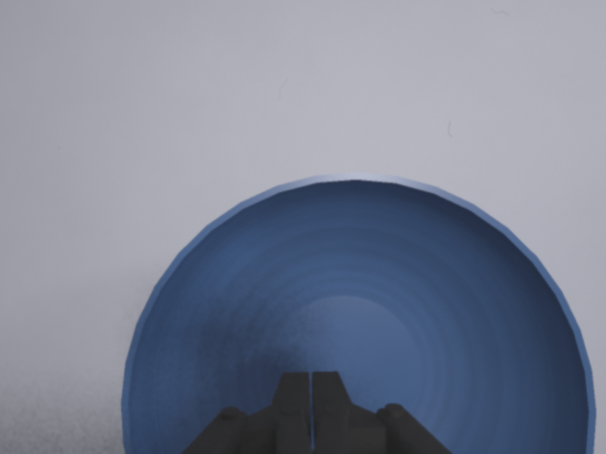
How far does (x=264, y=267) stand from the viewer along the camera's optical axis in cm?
20.1

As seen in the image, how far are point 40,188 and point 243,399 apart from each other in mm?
160

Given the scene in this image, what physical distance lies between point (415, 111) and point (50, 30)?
0.209 metres

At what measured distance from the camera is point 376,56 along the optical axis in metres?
0.219

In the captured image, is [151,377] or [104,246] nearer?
[151,377]

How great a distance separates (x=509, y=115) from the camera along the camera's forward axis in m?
0.218

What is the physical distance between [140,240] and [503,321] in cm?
19.0

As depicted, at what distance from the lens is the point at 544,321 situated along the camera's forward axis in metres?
0.176

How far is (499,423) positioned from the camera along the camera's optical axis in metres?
0.193

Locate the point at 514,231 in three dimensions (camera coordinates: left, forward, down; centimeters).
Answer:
(-11.3, 21.5, 0.3)

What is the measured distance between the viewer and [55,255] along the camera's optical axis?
0.216m

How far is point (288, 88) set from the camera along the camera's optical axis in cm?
21.8

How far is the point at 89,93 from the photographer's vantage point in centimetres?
21.9

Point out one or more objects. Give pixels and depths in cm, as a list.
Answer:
- bowl [364,315]: 21.0 cm

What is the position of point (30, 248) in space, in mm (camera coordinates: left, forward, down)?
(151, 216, 12)

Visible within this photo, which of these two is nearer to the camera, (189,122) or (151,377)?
(151,377)

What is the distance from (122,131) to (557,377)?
0.809 feet
